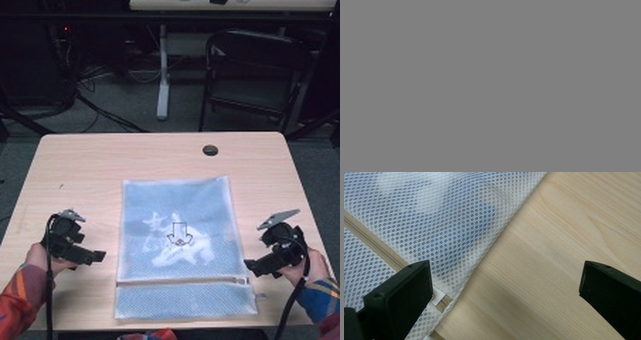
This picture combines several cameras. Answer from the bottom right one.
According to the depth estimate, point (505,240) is 16.0 centimeters from the camera.
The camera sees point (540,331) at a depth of 14.3 centimeters.
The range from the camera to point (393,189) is 15.9 centimeters.
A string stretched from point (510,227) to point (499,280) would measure 5.8 centimeters.
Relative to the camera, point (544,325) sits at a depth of 14.4 centimeters.
